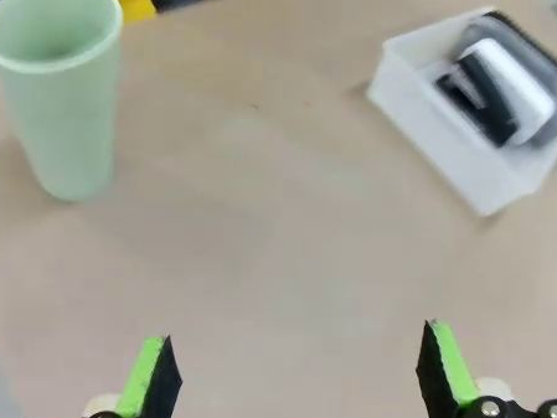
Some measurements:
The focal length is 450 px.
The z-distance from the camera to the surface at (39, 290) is 0.310 metres.
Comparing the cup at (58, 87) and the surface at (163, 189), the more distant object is the surface at (163, 189).
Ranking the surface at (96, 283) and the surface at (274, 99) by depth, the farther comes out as the surface at (274, 99).
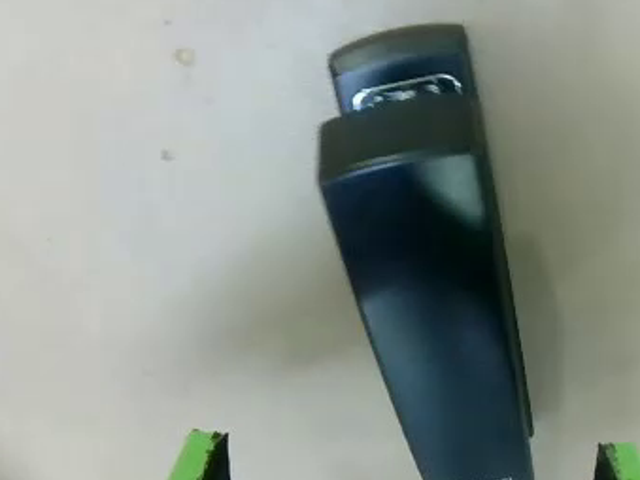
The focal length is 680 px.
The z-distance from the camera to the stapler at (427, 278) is 0.116 metres.
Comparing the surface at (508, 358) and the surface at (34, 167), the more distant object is the surface at (34, 167).
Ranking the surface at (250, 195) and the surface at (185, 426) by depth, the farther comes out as the surface at (185, 426).
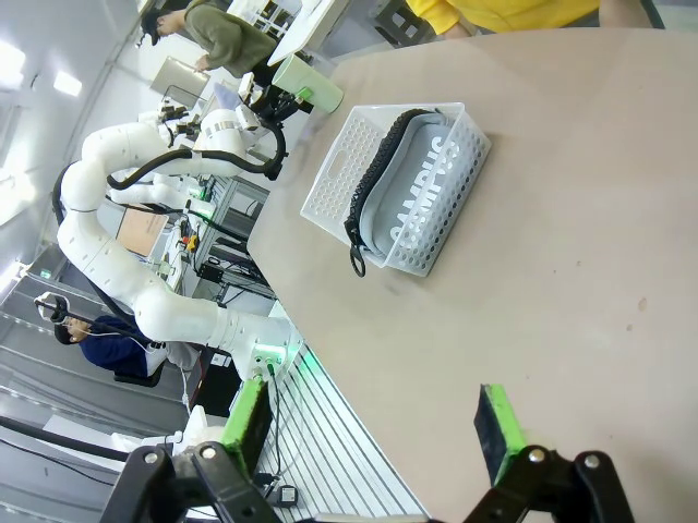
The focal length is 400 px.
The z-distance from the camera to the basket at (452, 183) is 0.450 metres.
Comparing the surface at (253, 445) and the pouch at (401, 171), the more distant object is the pouch at (401, 171).
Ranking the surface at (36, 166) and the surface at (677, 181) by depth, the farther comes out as the surface at (36, 166).
